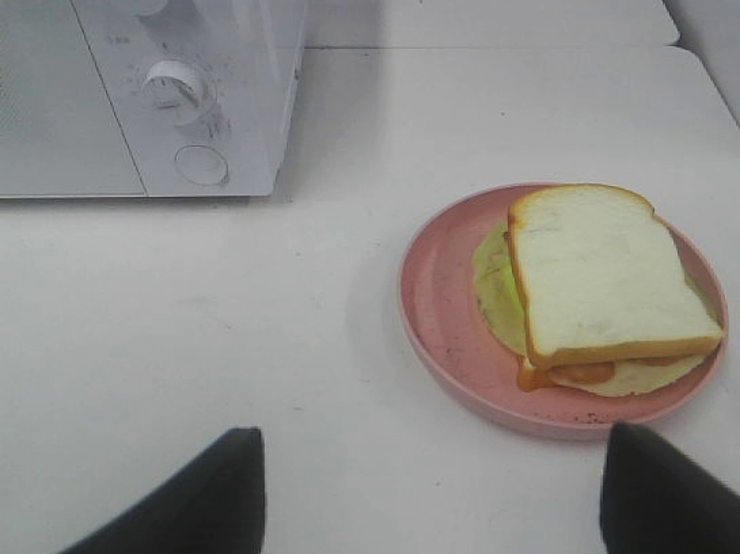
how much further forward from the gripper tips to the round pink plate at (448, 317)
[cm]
~32.2 centimeters.
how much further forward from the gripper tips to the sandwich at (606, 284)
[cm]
~28.4 centimeters.
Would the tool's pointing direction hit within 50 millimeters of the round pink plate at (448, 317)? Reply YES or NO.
NO.
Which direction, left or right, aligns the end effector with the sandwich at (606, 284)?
Right.
